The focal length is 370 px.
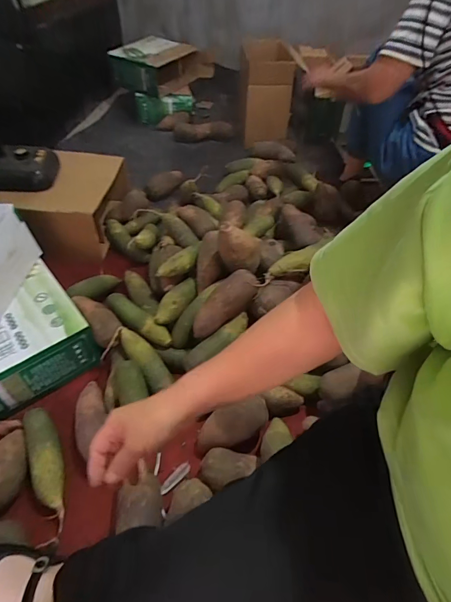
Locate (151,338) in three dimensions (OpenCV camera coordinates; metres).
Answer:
(-0.168, 0.085, 0.835)

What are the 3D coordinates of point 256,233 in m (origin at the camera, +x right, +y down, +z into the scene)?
(0.083, -0.182, 1.008)

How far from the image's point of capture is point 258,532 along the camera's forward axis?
31.6 cm

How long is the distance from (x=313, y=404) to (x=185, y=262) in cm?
44.4

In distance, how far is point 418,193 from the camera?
9.22 inches

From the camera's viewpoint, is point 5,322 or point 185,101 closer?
point 5,322

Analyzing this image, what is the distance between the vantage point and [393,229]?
0.256 m

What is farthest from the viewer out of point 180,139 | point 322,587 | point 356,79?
point 180,139

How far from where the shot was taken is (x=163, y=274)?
2.958 feet

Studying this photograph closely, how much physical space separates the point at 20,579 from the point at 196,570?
0.370 meters

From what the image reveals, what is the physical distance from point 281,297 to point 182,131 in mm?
1251

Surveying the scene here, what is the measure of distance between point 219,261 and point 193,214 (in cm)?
22.3

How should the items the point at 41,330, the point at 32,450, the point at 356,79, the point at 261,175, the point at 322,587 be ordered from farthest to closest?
the point at 261,175
the point at 356,79
the point at 41,330
the point at 32,450
the point at 322,587

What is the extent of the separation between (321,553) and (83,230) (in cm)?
98.3

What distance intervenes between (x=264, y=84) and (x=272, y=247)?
2.993 feet

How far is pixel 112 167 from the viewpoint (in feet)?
3.913

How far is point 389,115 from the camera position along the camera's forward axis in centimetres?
113.2

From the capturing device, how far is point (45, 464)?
66.2cm

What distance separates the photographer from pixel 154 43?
1.818 meters

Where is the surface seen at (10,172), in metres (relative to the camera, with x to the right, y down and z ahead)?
(-0.624, -0.372, 1.074)

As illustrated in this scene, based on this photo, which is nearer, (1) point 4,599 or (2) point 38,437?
(1) point 4,599

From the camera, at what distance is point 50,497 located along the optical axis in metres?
0.631

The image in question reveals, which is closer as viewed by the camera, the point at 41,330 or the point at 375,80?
the point at 41,330
